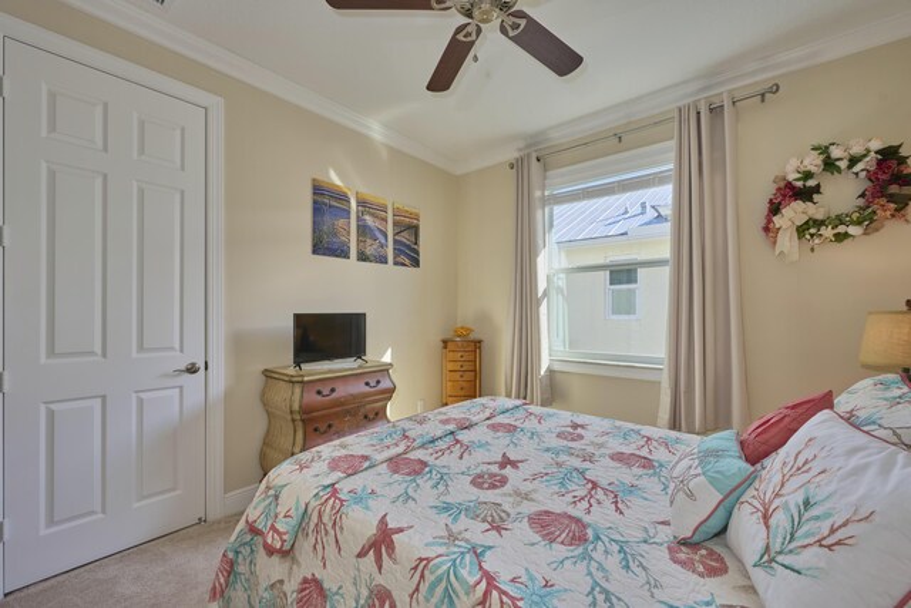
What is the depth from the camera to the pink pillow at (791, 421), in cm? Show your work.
Opposite edges: (742, 453), (831, 390)
Physical span parallel to the image plane ≈ 31.1 cm
Apparent span = sqrt((831 - 742)^2 + (453 - 390)^2) = 109 px
Focal length ≈ 390 px
Depth = focal length * physical span / apparent span = 390 * 31.1 / 109 = 111.3 cm
